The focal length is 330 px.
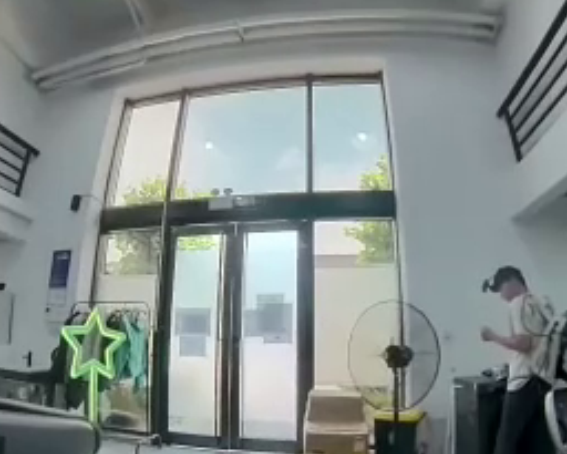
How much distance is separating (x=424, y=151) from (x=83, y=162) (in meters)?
4.18

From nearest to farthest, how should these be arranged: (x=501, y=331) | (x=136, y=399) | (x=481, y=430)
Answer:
(x=481, y=430)
(x=501, y=331)
(x=136, y=399)

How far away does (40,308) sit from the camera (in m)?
3.45

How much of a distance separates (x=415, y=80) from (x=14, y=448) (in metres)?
4.58

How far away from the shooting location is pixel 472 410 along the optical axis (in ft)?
6.35

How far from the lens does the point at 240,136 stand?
168.32 inches

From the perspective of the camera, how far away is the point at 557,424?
4.436 feet

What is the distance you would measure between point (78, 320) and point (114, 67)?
3337mm

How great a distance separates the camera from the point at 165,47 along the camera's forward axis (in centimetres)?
419.1

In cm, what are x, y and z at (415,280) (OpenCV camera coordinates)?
(126.8, 48.7, 303.5)

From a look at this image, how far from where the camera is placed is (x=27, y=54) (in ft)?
13.40

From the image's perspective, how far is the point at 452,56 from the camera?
3.96 meters

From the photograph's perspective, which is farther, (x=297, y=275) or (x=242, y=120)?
(x=242, y=120)

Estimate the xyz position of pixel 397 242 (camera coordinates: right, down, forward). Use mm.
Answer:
(1187, 142, 3373)

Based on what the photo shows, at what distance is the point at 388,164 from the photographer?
3.82 meters

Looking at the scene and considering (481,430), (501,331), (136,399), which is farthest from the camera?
(136,399)

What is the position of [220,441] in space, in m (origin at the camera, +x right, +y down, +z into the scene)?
(-0.686, 2.210, 2.987)

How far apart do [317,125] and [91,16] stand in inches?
147.61

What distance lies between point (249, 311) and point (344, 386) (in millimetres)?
1266

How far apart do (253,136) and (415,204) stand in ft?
7.07

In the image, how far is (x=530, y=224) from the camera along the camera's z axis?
10.000ft
